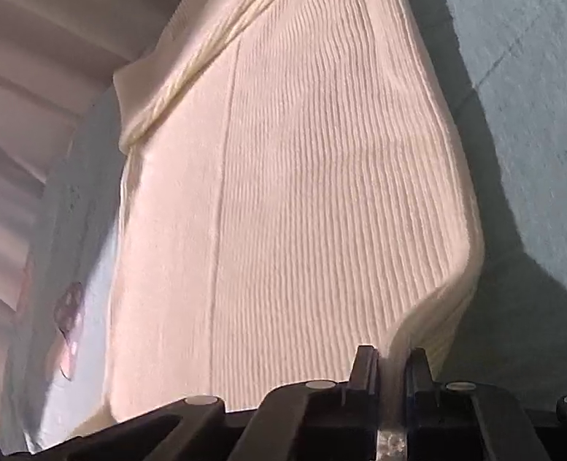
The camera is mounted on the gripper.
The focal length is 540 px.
How much is the distance from pixel (x=501, y=105) to pixel (x=479, y=401) in centimeters? Leave out the unit.
=> 14.9
how far away is pixel (x=291, y=407) from the camera in this shot
Use centimeters. Leave out the unit.
=> 8.9
Given pixel (x=479, y=401) and pixel (x=85, y=52), return the one closer to the camera.
=> pixel (x=479, y=401)
Estimate the camera's range to pixel (x=501, y=105). Use centimeters. Leave out the unit.
=> 20.1
What's the difference between how far pixel (x=92, y=254) is and how far pixel (x=337, y=158) is from the camera in centimeters? Leave out the unit.
=> 35.1
What distance separates pixel (x=8, y=315) from the camera in centimeters? Leave out the unit.
=> 99.2
